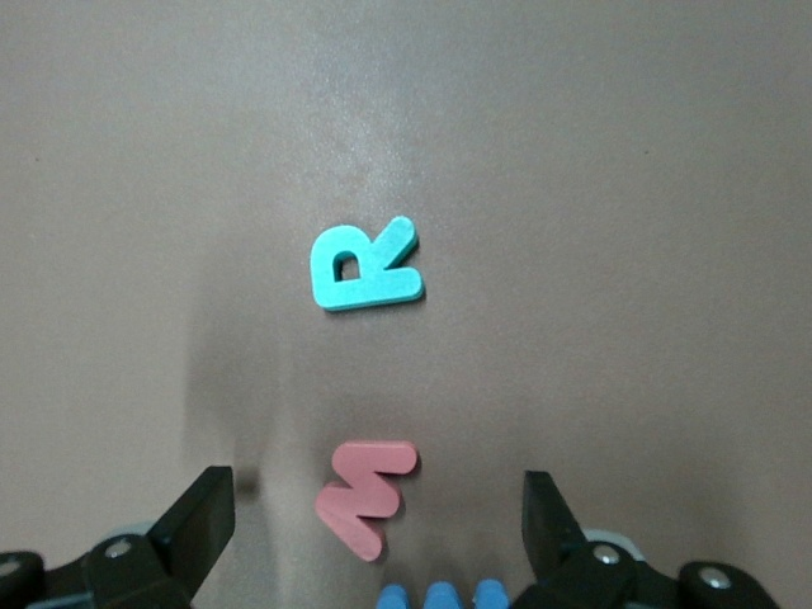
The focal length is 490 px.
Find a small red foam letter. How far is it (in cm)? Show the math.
Location: (345, 508)
Opposite edges: (342, 540), (381, 442)
Size in pixels = sqrt((381 - 342)**2 + (540 - 442)**2) = 105 px
Actual size ~ 3.1 cm
Depth = focal length * actual size / size in pixels = 490 * 3.1 / 105 = 14.5 cm
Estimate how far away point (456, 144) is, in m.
0.161
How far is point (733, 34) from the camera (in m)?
0.158
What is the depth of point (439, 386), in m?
0.155
